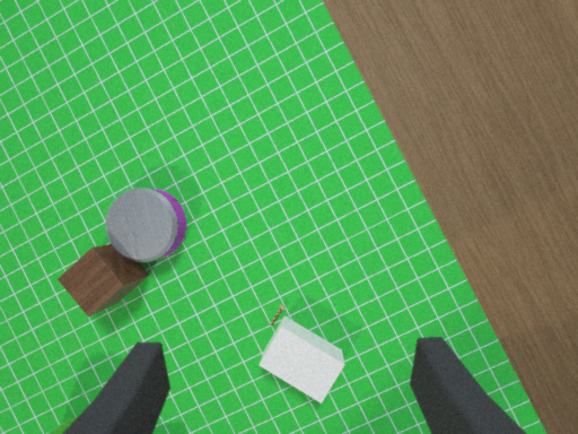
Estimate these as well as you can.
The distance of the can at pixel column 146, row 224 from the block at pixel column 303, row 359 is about 0.229 meters.
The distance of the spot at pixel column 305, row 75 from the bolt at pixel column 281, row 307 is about 0.274 meters.
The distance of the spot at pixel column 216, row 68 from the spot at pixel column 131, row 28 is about 0.117 meters.
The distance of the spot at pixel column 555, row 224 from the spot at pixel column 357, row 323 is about 1.227 meters.
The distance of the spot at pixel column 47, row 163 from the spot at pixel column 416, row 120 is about 1.173 meters.
